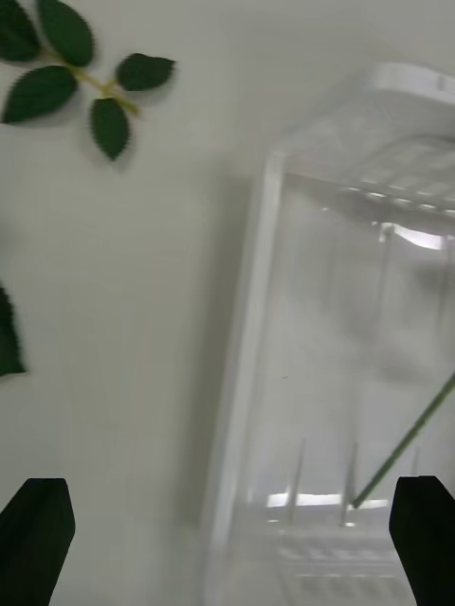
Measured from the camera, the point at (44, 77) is 26 cm away.
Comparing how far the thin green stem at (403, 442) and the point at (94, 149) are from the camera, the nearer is the point at (94, 149).
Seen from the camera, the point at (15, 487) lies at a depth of 27 cm.
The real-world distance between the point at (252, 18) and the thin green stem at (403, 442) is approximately 37 cm.
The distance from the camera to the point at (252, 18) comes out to 28 cm.
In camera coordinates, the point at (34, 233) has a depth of 27 cm.
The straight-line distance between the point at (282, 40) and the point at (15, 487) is 40 cm.
